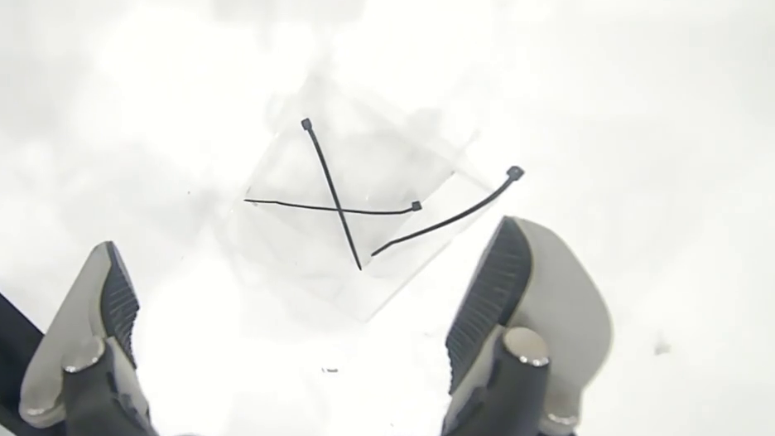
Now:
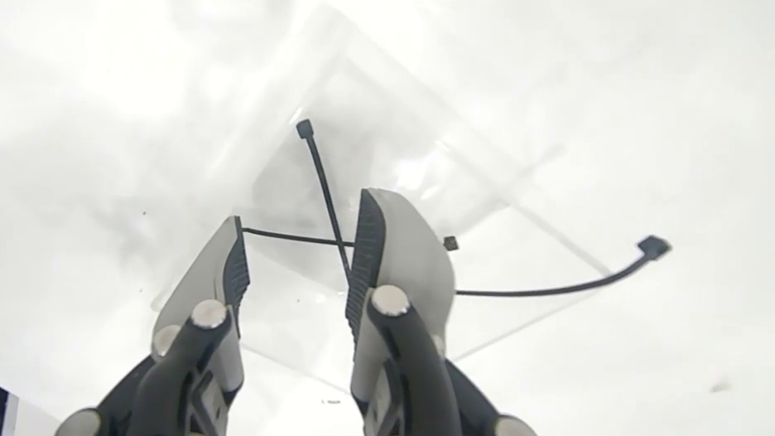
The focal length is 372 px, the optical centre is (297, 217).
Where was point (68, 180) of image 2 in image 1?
[141, 170]
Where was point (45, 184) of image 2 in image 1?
[127, 174]
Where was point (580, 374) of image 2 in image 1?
hidden
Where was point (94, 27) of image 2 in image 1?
[168, 73]
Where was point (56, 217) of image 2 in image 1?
[130, 199]
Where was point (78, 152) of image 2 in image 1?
[149, 151]
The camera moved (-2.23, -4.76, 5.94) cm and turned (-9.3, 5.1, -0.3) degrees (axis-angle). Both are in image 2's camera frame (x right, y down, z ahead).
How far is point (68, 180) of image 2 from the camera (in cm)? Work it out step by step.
Match in image 1: (141, 170)
Lens distortion: small
With the camera's turn undone = (141, 170) rotated by (9.3, -5.1, 0.3) degrees = (94, 102)
Parallax in y = 102 - 180 = -78 px
Pixels from centre = 102 - 217 = -115 px
Depth = (focal length * move down - pixels from centre * move ahead) / parallax = (372 * (-4.76) - (-115) * 5.94) / (-78) = (-1770.72 - (-683.1)) / (-78) = -1087.62 / (-78) = 13.9 cm
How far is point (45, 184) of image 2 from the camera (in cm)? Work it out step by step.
Match in image 1: (127, 174)
Lens distortion: small
With the camera's turn undone = (127, 174) rotated by (9.3, -5.1, 0.3) degrees = (79, 106)
Parallax in y = 106 - 184 = -78 px
Pixels from centre = 106 - 217 = -111 px
Depth = (focal length * move down - pixels from centre * move ahead) / parallax = (372 * (-4.76) - (-111) * 5.94) / (-78) = (-1770.72 - (-659.34)) / (-78) = -1111.38 / (-78) = 14.2 cm
